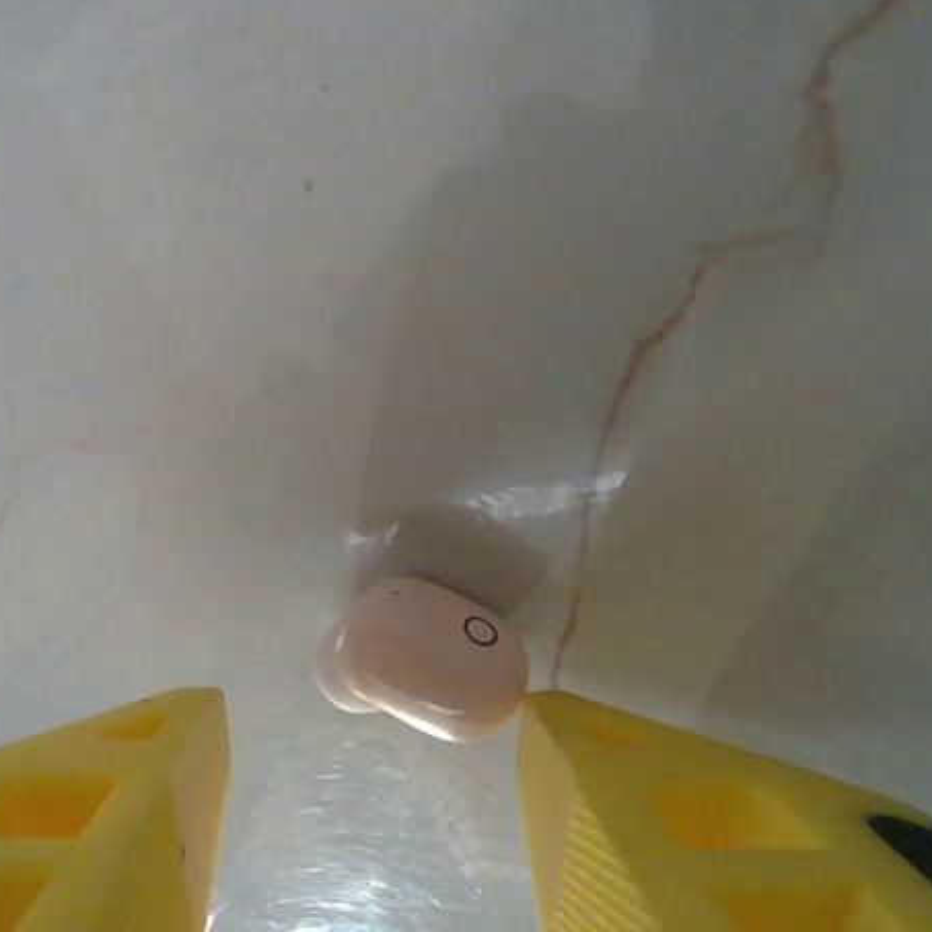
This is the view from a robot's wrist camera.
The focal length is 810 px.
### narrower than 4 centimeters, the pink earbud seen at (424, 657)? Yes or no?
yes

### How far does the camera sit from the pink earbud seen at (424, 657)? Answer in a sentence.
From the lens, the pink earbud seen at (424, 657) is about 9.0 centimeters away.

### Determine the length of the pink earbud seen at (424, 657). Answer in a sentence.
The longest measurement of the pink earbud seen at (424, 657) is around 2.3 centimeters.

